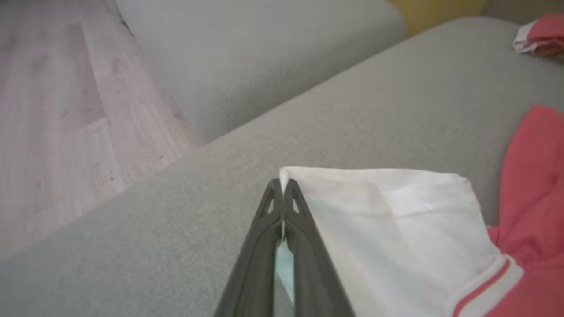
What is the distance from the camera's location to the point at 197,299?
15.0cm

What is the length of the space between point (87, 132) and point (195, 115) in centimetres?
65.4

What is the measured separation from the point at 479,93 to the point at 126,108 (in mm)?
1063

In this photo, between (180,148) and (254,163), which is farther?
(180,148)

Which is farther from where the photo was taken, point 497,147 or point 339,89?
point 339,89

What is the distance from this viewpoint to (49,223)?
583 mm

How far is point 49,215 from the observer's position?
0.599 meters

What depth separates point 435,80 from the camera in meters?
0.277

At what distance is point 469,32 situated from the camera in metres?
0.368

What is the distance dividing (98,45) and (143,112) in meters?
0.772

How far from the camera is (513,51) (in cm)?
31.9

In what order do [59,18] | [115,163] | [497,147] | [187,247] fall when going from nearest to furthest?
[187,247]
[497,147]
[115,163]
[59,18]

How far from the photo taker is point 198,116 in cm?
42.5

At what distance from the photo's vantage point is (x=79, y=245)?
18.7 centimetres

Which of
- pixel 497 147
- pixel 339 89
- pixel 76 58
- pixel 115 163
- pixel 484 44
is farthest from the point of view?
pixel 76 58

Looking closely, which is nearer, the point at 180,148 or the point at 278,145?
the point at 278,145

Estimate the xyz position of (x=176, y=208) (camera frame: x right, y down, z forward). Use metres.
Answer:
(-0.097, 0.037, 0.196)

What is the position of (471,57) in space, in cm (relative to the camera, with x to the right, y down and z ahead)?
(28.5, -16.6, 30.9)

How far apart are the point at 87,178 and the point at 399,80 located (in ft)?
2.897

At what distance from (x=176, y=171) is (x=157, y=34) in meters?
0.460

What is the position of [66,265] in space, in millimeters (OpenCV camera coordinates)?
(-186, 84, 174)

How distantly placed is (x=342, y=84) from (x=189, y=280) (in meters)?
0.288

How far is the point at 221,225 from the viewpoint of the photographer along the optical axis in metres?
0.181
